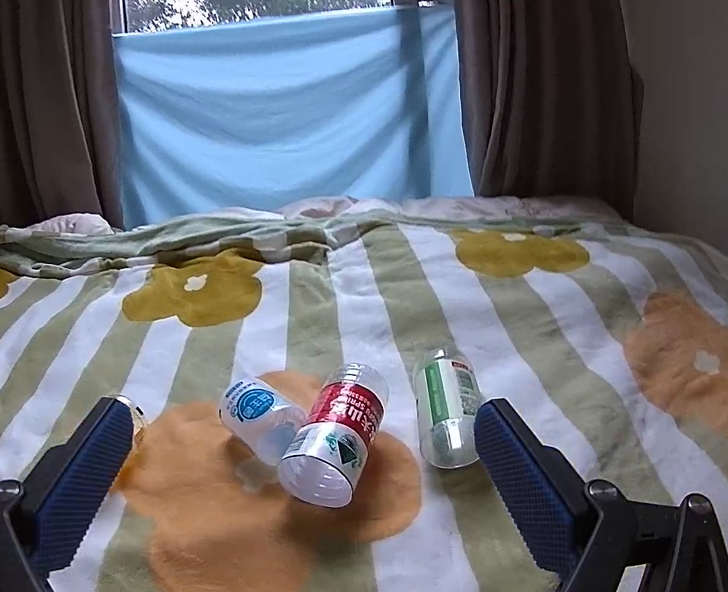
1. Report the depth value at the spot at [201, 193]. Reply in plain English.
The camera sees the spot at [201, 193] at a depth of 1152 mm.
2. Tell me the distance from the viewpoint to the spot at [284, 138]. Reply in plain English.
The z-distance from the camera to the spot at [284, 138] is 1126 mm.
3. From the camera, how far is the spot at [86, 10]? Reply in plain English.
From the lens, the spot at [86, 10] is about 697 mm away.
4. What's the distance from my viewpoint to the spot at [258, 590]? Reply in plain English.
The spot at [258, 590] sits 230 mm from the camera.
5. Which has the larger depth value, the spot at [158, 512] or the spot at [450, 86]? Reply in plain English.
Seen from the camera, of the spot at [158, 512] and the spot at [450, 86] the further one is the spot at [450, 86].
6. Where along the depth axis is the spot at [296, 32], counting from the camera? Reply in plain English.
The image puts the spot at [296, 32] at a depth of 1006 mm.
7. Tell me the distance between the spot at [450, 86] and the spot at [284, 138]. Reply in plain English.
The distance from the spot at [450, 86] to the spot at [284, 138] is 539 mm.
